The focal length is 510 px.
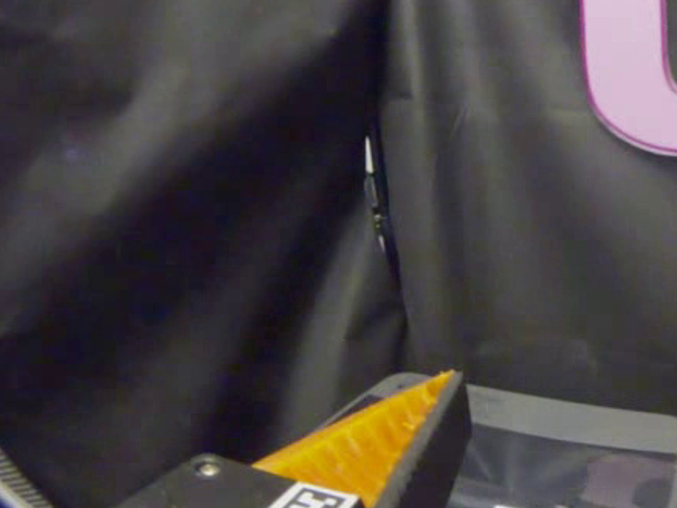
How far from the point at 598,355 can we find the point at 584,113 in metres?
0.346

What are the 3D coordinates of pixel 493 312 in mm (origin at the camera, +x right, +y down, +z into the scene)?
(200, 90, 652)

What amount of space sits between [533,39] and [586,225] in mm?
256

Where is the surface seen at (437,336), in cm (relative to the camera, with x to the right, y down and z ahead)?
(13.3, 13.4, 71.1)

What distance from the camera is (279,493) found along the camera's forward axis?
9.3 centimetres

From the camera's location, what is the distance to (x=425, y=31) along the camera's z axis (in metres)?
0.580

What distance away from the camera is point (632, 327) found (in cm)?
52.1

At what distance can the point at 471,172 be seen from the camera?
604 mm

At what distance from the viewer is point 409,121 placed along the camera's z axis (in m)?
0.625

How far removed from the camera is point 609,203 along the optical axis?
0.487 meters

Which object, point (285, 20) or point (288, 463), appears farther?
point (285, 20)

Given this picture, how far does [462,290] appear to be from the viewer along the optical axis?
67.2cm

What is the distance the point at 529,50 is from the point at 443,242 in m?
0.298

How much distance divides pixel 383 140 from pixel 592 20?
0.318 meters

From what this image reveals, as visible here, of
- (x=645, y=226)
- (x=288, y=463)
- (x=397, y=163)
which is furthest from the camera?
(x=397, y=163)

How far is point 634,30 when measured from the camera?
1.328ft

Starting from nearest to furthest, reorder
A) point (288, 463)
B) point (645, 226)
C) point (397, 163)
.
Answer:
point (288, 463)
point (645, 226)
point (397, 163)

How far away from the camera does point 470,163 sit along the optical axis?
1.973 feet

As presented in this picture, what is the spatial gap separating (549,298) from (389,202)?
0.254m

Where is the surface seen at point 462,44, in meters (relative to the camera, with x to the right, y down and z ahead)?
(0.134, -0.290, 0.558)

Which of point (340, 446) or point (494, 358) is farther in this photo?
point (494, 358)

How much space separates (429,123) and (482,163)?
90 mm

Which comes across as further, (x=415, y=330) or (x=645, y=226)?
(x=415, y=330)
